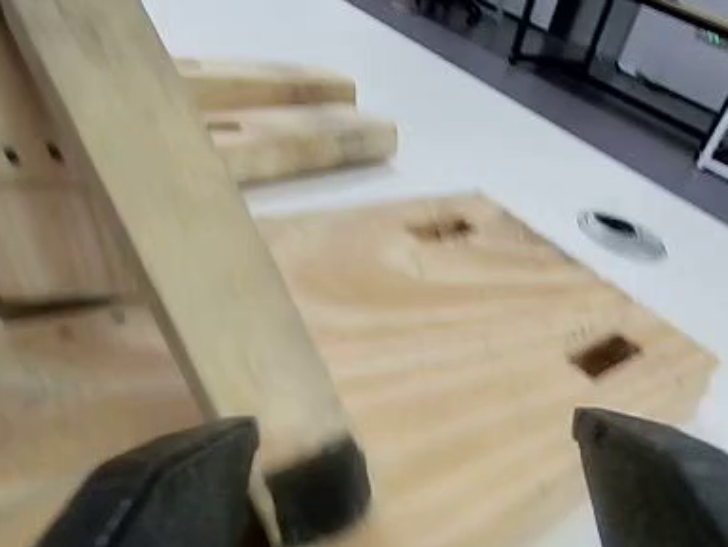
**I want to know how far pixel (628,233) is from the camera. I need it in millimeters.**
399 millimeters

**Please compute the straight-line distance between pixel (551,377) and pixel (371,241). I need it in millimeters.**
97 millimeters

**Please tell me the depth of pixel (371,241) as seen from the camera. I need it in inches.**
9.8 inches

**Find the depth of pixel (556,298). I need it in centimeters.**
23.3 centimeters

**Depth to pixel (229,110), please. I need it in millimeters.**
374 millimeters

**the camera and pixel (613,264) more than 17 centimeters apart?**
yes

